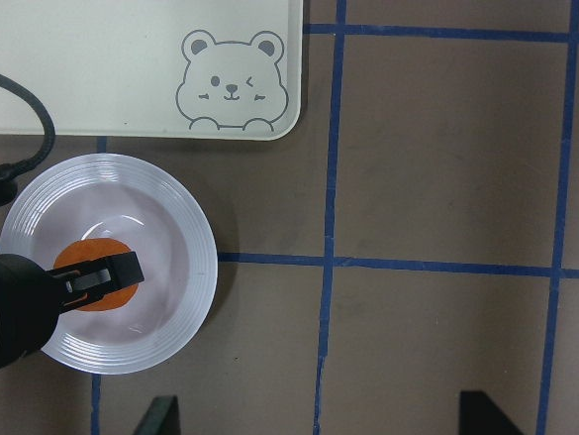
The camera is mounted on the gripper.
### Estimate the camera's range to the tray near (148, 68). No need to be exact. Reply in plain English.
The distance between the lens and the tray near (148, 68) is 477 mm.

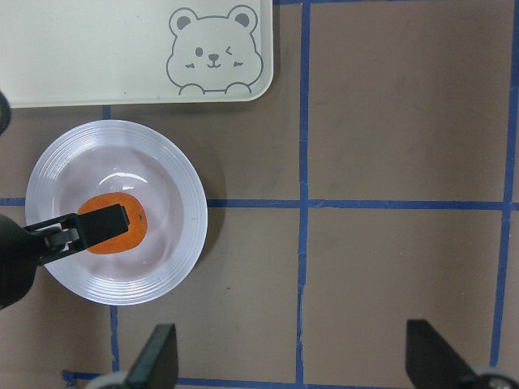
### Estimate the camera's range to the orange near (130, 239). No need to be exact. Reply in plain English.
The distance between the lens and the orange near (130, 239) is 423 mm.

